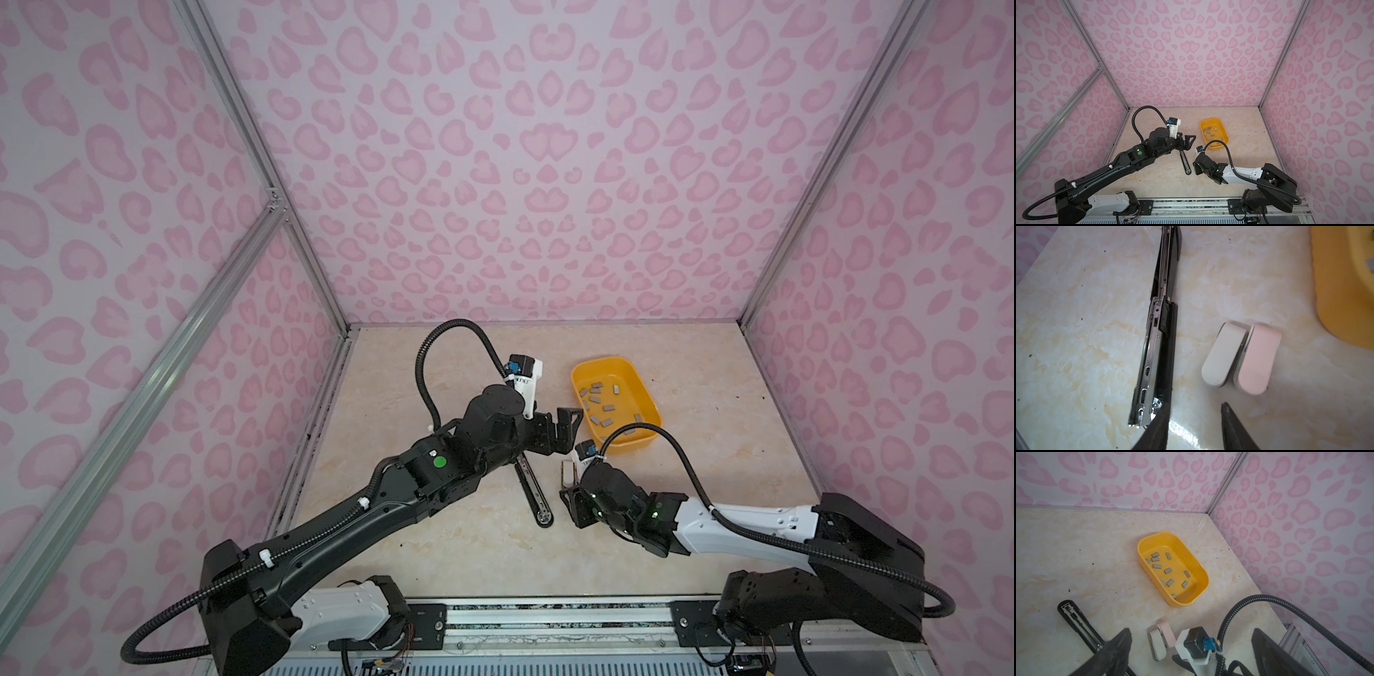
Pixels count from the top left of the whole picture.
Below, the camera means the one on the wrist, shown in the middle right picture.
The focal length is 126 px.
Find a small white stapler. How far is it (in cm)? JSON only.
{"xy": [1223, 356], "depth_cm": 11.3}
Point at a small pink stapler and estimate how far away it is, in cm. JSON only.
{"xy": [1256, 359], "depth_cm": 10.5}
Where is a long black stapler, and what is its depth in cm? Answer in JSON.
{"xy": [1159, 342], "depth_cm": 15.0}
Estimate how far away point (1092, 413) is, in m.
0.175
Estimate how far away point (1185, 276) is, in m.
0.195
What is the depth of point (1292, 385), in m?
0.124
